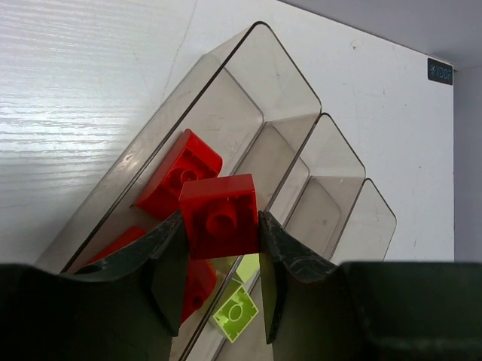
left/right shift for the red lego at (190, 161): 1.0 in left
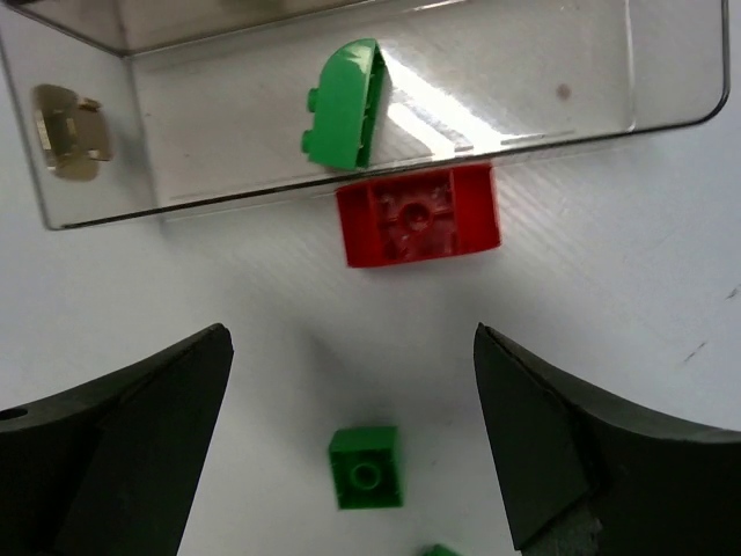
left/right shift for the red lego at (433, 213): 1.1 in right
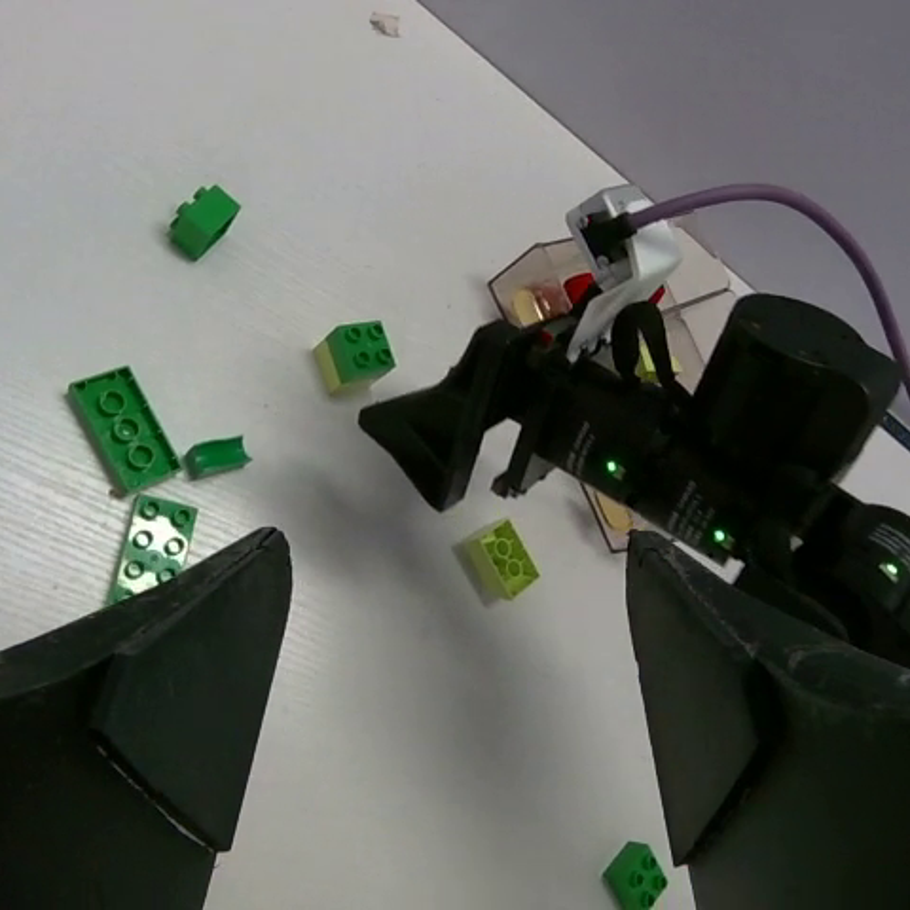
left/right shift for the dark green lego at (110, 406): 7.6 in left
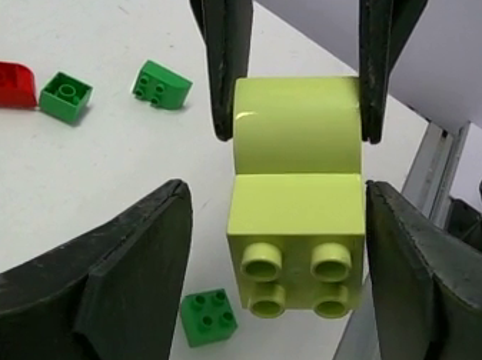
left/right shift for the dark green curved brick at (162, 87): 4.8 in left
